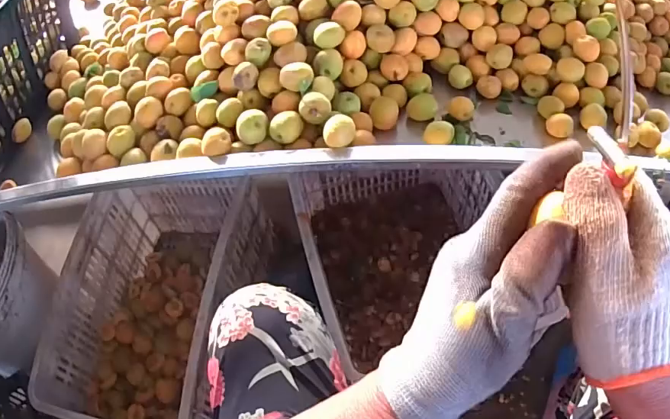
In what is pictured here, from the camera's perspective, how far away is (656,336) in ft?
0.568

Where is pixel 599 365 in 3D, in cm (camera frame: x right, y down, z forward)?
(12.3, 7.3, 18.6)

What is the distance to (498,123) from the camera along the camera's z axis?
0.687m

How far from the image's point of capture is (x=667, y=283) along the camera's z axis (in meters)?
0.176

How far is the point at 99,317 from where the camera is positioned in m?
0.859

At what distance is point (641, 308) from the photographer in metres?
0.174

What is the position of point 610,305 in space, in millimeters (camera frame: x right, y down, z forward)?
(122, 41, 179)

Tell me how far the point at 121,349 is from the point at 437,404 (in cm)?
82.9

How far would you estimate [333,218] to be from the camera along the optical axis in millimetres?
1042

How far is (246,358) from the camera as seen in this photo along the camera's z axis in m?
0.464

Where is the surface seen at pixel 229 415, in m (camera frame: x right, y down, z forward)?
(-0.120, 0.202, 0.445)

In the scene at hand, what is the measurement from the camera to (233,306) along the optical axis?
0.497 metres

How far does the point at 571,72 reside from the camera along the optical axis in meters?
0.672
